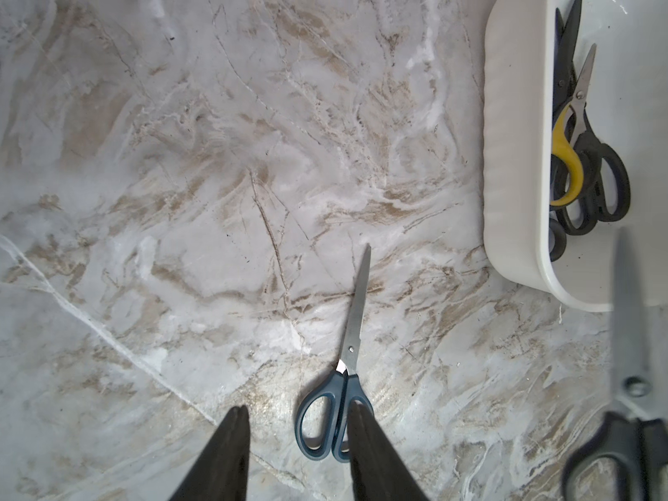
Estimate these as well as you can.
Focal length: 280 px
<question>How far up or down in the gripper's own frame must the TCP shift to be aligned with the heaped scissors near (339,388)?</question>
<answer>9.9 centimetres down.</answer>
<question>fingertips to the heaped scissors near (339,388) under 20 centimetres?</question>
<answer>Yes.</answer>
